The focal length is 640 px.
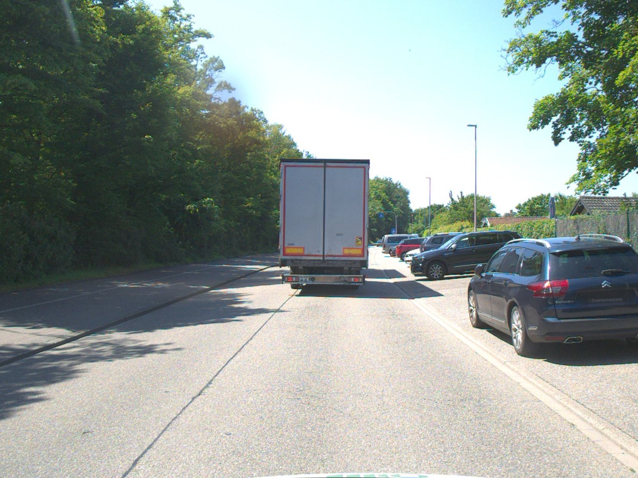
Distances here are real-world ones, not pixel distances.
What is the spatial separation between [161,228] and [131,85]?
1166 centimetres

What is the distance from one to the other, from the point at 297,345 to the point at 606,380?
422 cm

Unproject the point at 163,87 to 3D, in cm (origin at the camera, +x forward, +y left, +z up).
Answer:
(2491, 595, 556)

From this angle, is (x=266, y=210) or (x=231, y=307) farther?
(x=266, y=210)

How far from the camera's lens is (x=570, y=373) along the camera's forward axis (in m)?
7.24

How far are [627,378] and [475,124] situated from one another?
36.1 metres

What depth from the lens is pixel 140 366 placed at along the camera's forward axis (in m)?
8.24

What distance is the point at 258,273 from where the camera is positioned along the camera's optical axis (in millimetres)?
32475

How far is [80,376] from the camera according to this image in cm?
779

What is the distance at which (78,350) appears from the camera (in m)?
10.1

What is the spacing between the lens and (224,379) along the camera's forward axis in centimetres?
711

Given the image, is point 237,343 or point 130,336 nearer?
point 237,343

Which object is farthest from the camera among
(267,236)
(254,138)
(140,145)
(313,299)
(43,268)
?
(267,236)

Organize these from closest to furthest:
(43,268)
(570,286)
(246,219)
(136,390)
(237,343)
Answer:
(136,390), (570,286), (237,343), (43,268), (246,219)

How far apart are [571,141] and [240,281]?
1393cm

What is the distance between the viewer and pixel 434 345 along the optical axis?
961 centimetres

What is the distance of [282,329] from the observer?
11222 millimetres

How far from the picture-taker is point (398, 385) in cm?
683

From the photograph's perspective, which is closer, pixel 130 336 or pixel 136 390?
pixel 136 390

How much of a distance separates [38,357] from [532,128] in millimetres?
15267

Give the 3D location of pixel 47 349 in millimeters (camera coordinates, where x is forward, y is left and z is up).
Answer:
(10125, 4198, -1625)

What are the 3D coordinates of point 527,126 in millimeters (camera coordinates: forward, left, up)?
(19546, -6411, 3292)

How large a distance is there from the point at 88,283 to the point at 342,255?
9275 millimetres
